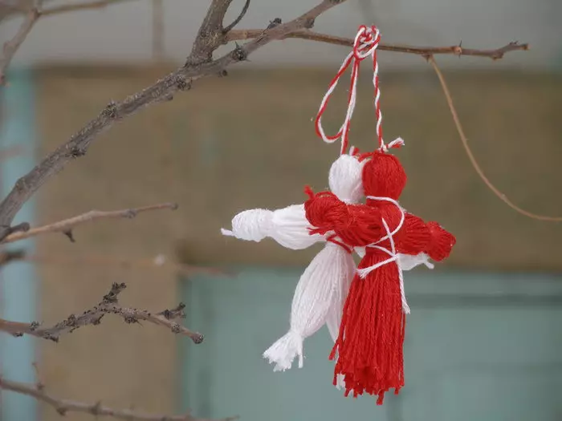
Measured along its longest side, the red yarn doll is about 8.7 cm.
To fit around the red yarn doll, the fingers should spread 5.0 cm.
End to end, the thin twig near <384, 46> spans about 11.1 cm.
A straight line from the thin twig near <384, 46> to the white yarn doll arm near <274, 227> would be 7.9 cm long.
